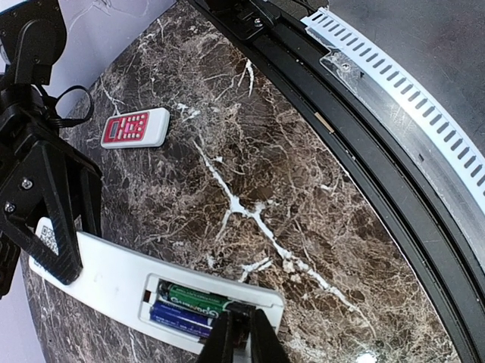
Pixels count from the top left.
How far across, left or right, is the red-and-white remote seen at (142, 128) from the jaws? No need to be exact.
13 centimeters to the left to line up with the red-and-white remote seen at (142, 128).

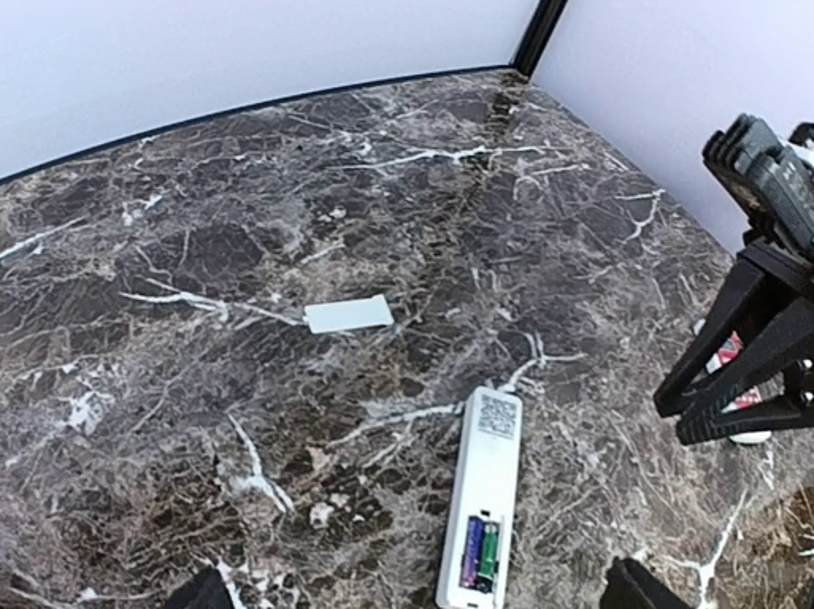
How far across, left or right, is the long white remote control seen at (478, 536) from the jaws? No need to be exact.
4 centimeters to the right to line up with the long white remote control seen at (478, 536).

